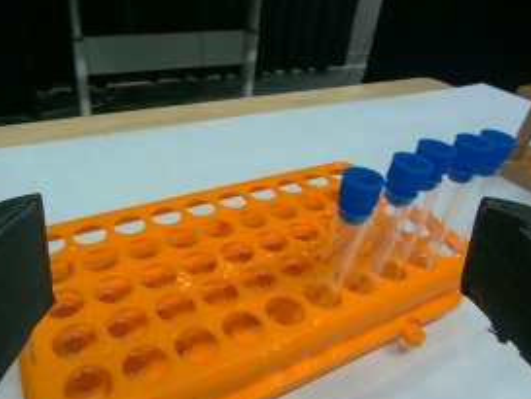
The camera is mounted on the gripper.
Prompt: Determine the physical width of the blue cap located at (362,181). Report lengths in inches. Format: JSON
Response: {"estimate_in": 0.6}

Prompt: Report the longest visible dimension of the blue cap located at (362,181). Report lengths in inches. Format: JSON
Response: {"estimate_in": 0.8}

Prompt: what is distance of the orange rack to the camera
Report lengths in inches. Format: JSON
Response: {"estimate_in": 7.2}

